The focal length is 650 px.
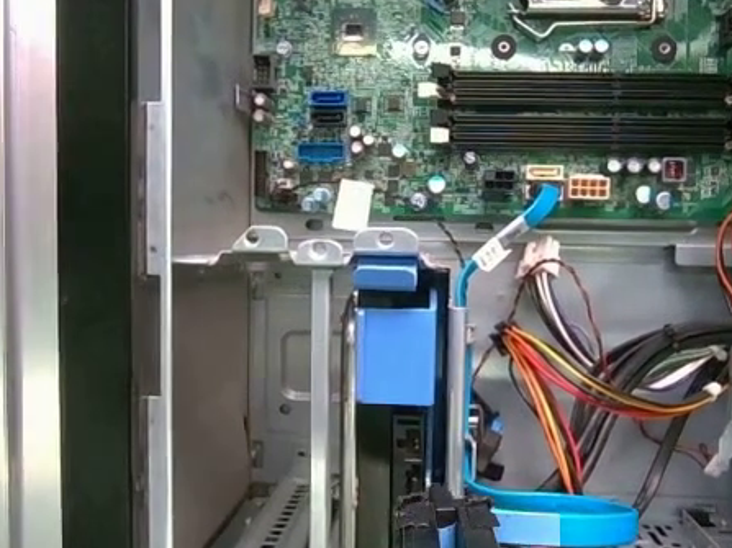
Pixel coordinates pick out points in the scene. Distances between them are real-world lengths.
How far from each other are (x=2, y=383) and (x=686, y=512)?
37.3 cm

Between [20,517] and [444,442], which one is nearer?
[444,442]

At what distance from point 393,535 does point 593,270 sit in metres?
0.19

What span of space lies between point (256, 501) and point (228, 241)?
12.4 centimetres

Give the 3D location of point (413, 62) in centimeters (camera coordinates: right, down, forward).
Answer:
(2.4, -10.3, 31.7)

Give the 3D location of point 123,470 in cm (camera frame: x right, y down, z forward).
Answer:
(-6.3, 5.1, 17.1)

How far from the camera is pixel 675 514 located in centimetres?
32.4

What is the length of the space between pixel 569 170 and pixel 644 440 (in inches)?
5.68

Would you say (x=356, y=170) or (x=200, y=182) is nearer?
(x=200, y=182)

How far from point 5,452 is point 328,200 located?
232mm

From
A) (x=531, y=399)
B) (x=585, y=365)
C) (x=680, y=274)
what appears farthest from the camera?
(x=680, y=274)

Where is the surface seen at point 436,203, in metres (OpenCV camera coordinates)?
(0.035, -0.035, 0.318)

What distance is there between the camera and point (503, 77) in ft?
1.01

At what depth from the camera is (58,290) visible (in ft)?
0.56

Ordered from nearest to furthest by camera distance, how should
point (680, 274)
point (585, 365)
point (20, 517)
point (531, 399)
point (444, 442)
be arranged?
point (444, 442), point (531, 399), point (585, 365), point (680, 274), point (20, 517)

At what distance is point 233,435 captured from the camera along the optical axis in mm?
309

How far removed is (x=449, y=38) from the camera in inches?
12.38

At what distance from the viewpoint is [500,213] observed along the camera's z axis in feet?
1.04

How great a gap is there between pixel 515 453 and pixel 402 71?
0.20m

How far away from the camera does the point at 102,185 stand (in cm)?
16.9

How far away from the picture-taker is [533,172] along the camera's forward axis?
0.31 m

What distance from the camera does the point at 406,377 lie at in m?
0.18

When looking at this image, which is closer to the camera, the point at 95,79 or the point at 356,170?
the point at 95,79
